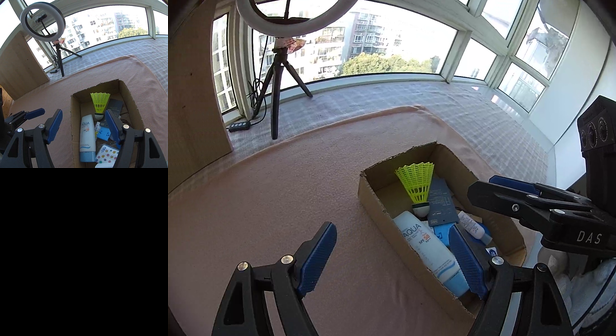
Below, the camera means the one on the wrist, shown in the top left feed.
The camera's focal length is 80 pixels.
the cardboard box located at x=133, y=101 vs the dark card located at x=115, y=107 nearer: cardboard box
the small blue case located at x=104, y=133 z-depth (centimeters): 17.9
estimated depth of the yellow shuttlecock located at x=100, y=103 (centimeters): 21.2
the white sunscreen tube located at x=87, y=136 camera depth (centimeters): 16.9
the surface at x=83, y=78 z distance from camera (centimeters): 38.3
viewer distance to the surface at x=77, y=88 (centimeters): 35.5
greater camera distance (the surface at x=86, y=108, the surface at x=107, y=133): surface at x=86, y=108
